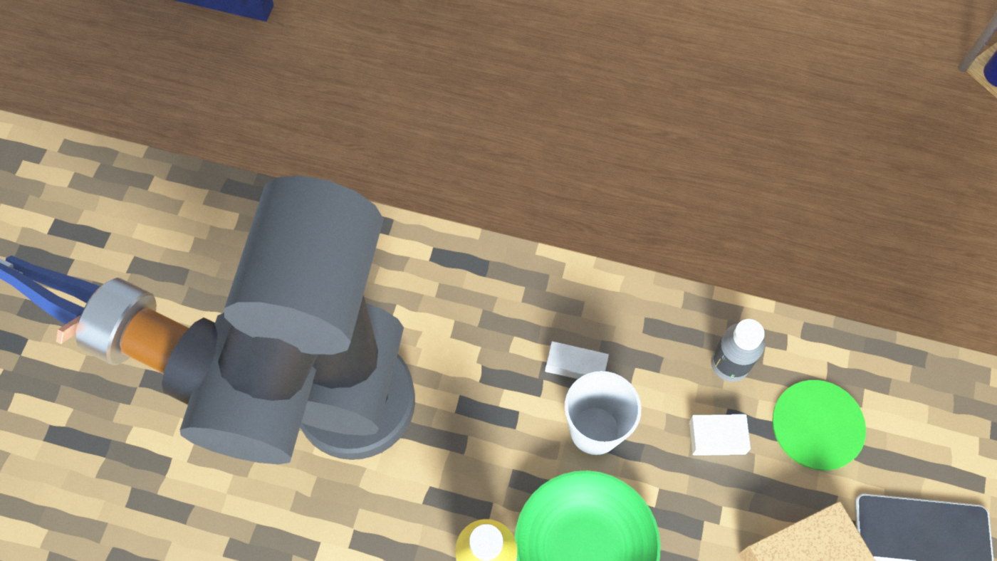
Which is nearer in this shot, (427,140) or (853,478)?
(853,478)

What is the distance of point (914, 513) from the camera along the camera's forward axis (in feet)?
3.679

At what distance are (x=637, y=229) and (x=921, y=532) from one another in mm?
972

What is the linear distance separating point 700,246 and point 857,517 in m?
0.918

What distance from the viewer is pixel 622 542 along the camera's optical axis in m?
1.109

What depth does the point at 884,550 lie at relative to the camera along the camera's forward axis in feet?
3.625

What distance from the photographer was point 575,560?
3.613ft

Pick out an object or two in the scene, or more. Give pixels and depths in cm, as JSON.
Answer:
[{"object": "coaster", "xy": [819, 425], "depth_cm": 116.5}, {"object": "phone", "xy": [923, 529], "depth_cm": 111.5}]

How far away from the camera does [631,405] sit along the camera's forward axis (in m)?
1.108

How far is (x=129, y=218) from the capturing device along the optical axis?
1.266 metres

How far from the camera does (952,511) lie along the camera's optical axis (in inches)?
44.20

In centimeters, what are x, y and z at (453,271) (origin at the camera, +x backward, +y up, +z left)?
(-124.1, 1.1, 5.4)

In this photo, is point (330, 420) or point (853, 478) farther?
point (853, 478)

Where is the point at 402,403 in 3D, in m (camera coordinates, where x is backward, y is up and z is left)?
(-1.138, -0.134, 0.105)

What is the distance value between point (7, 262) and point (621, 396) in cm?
62.7

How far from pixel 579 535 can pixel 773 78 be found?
4.346 feet

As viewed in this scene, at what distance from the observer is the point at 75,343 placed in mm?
1199

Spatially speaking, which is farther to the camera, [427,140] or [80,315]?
[427,140]
